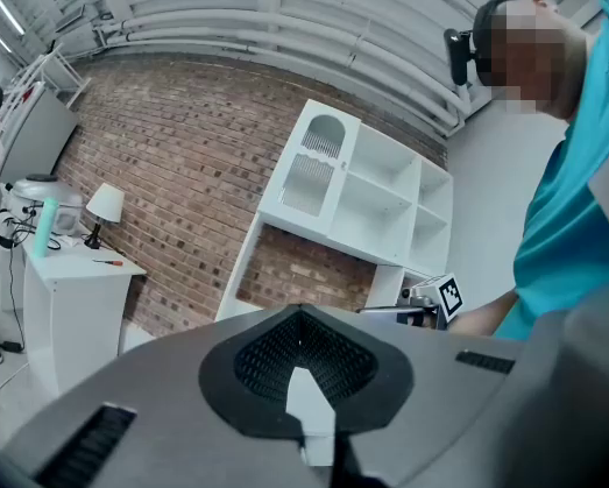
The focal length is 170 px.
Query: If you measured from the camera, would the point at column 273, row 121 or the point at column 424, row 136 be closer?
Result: point at column 273, row 121
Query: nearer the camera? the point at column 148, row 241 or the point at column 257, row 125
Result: point at column 148, row 241
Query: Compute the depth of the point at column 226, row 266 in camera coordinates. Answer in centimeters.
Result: 93.4
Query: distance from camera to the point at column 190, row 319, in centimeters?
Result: 88.1
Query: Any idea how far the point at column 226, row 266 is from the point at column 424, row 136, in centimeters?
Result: 191.5
